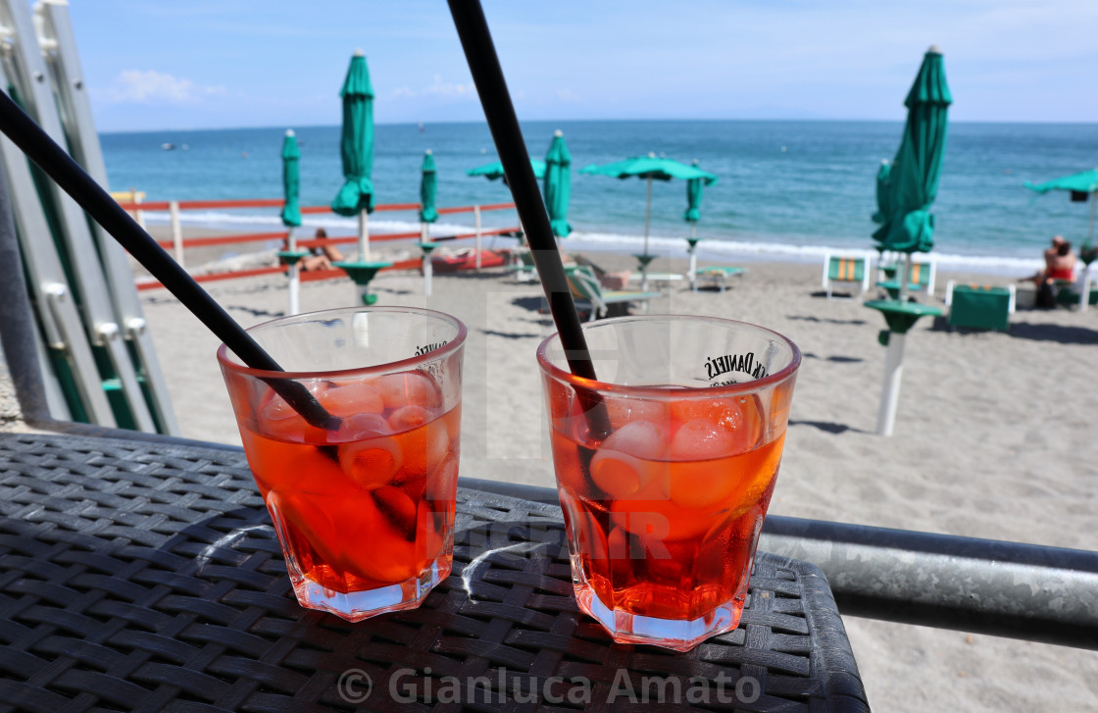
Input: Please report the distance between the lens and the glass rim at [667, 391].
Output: 30.7cm.
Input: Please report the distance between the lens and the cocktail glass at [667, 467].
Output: 31.4cm.
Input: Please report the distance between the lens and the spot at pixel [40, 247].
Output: 47.1cm.
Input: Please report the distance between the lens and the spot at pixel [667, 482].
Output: 31.5cm.
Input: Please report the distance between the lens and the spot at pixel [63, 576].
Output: 33.1cm.
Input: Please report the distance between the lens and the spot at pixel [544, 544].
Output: 33.8cm.
